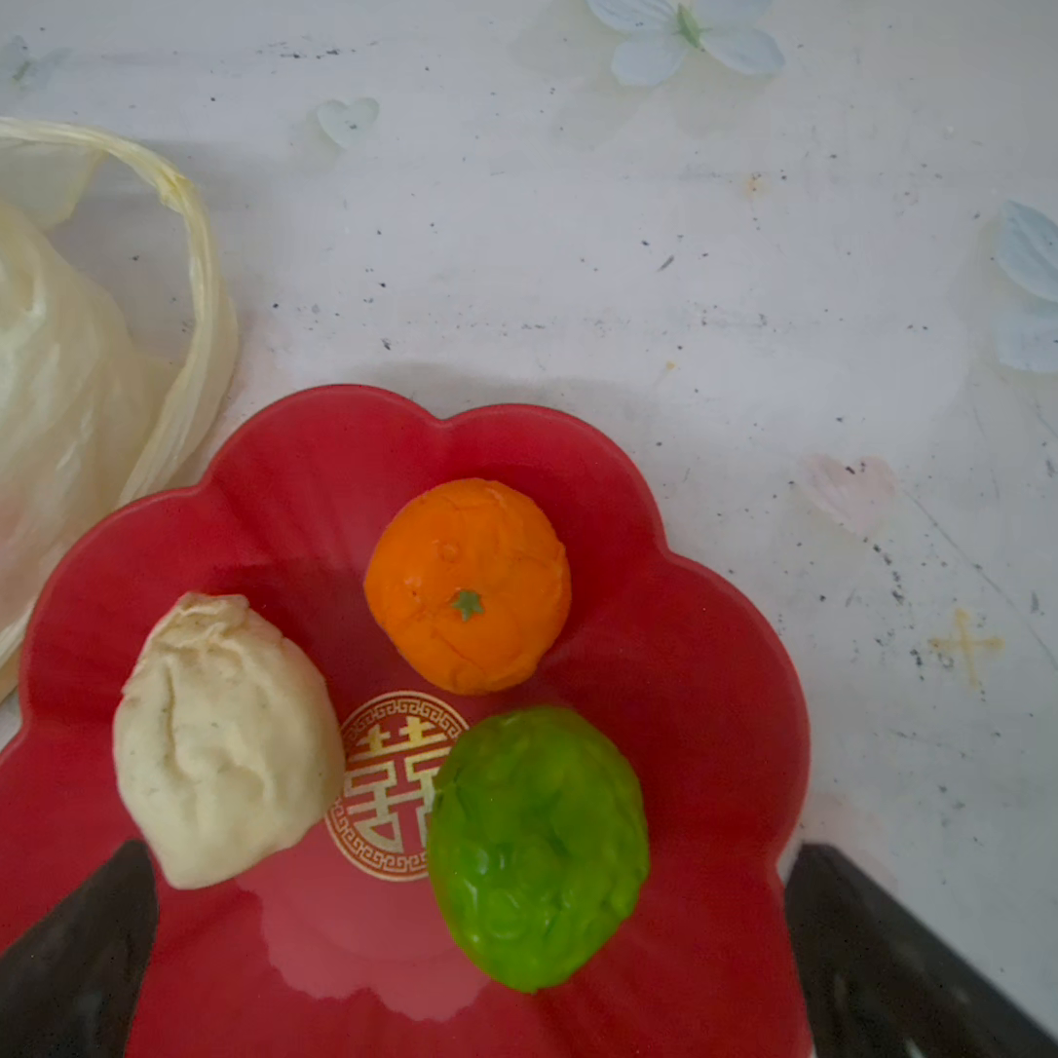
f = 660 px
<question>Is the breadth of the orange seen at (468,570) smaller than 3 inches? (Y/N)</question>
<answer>Y</answer>
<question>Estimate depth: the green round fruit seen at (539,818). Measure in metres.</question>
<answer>Roughly 0.17 metres</answer>
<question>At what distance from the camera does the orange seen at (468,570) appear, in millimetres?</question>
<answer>Roughly 202 millimetres</answer>
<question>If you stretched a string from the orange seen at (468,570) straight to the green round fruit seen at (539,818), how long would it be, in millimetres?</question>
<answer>Roughly 68 millimetres</answer>
